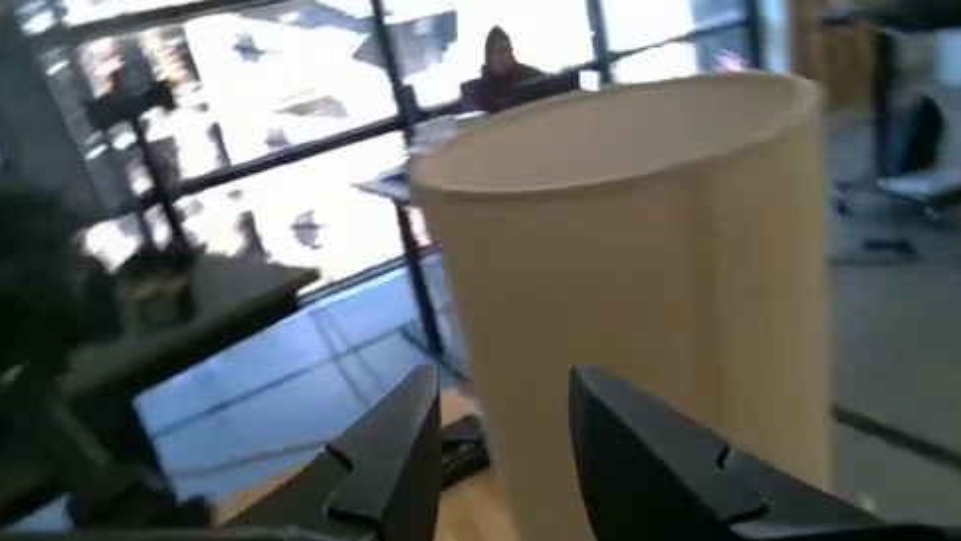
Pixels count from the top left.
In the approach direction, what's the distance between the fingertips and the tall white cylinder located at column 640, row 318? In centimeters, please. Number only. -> 9.0
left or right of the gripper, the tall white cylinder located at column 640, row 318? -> right
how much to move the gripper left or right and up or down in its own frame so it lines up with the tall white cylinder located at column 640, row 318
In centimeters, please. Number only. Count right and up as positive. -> [4.8, -2.8]
